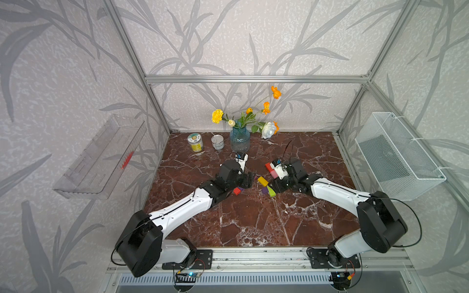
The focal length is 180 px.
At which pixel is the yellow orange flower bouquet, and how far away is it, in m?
(268, 129), 0.851 m
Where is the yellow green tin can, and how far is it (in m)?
(196, 140), 1.070 m
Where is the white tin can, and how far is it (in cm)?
(217, 140), 110.7 cm
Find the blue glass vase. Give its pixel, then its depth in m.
(240, 138), 1.038 m
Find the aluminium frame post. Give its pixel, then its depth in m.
(157, 107), 1.080 m
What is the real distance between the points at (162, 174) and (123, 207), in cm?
24.2
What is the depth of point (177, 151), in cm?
113.0
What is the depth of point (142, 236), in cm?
46.7
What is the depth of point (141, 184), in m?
0.971
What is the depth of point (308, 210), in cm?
88.9
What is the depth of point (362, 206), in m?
0.459
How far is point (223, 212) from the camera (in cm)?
88.2
